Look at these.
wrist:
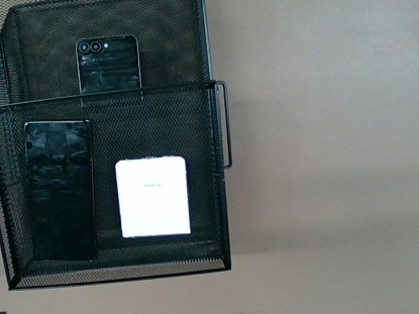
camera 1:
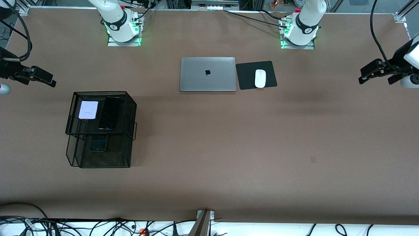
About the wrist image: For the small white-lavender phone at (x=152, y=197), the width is 2.9 inches.
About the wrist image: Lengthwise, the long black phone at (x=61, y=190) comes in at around 6.1 inches.
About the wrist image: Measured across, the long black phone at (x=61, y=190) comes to 2.8 inches.
